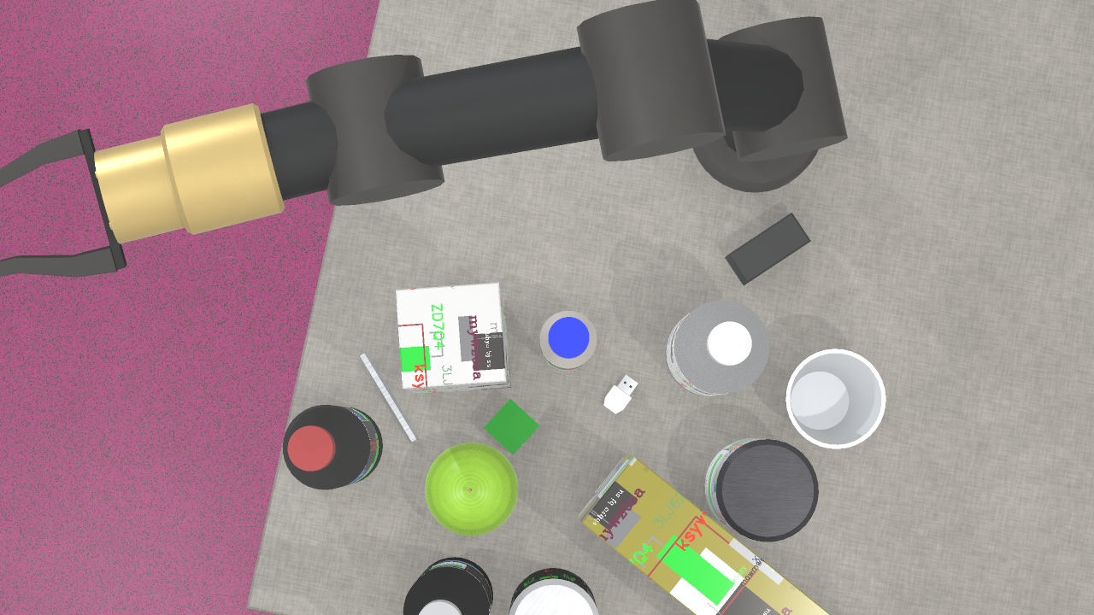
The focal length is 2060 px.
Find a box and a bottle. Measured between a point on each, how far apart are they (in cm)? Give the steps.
Box: pixel (453, 338), depth: about 138.1 cm
Bottle: pixel (332, 447), depth: about 135.9 cm
Difference across the image: about 10.6 cm
Depth difference = 138.1 - 135.9 = 2.2 cm
Distance = sqrt(difference across the image^2 + depth difference^2) = sqrt(10.6^2 + 2.2^2) = 10.8 cm
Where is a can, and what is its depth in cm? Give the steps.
Location: (761, 489)
Edges: (711, 462), (812, 513)
Size in the image = sqrt((812 - 711)^2 + (513 - 462)^2) = 113 px
True size: about 8.7 cm
Distance = focal length * true size / size in the image = 2060 * 8.7 / 113 = 158.6 cm
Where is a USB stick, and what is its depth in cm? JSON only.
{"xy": [620, 395], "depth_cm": 158.5}
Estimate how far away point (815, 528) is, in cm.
158.7
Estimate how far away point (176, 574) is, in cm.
223.5
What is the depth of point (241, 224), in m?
2.257
